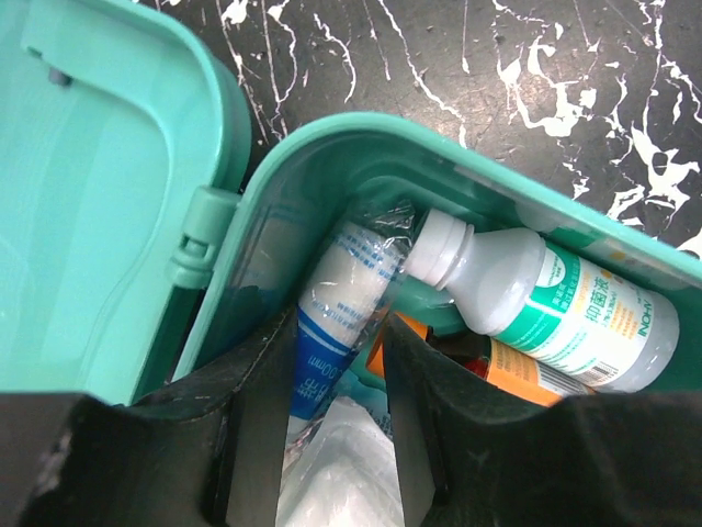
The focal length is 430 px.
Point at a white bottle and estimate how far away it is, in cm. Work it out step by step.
Location: (522, 291)
Edges: (417, 240), (668, 359)
Size in pixels = sqrt((668 - 417)**2 + (359 - 240)**2) = 278 px
True size ~ 10.0 cm
Distance = focal length * true size / size in pixels = 430 * 10.0 / 278 = 15.5 cm
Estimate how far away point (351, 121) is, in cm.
7.6
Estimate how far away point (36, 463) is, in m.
0.031
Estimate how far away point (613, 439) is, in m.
0.032
